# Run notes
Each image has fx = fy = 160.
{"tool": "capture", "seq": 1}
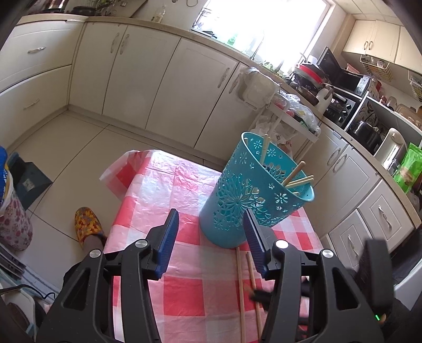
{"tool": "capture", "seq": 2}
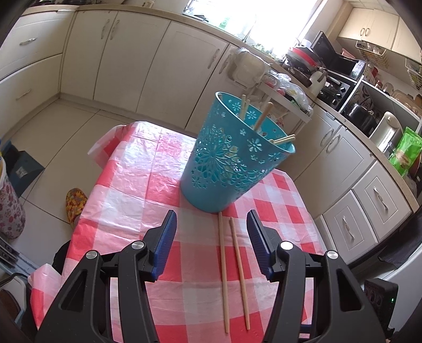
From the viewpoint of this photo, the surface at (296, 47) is 98.3 centimetres away.
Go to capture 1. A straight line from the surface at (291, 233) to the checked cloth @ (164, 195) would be 31.9 centimetres long.
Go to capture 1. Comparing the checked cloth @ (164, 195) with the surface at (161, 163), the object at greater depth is the surface at (161, 163).
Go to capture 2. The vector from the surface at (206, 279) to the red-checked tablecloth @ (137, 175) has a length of 18.6 centimetres.
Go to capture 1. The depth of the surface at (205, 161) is 120.7 centimetres.
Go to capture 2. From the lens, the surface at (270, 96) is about 71.2 centimetres away.
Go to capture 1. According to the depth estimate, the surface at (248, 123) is 101.3 centimetres from the camera.
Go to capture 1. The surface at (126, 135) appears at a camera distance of 102.3 centimetres.
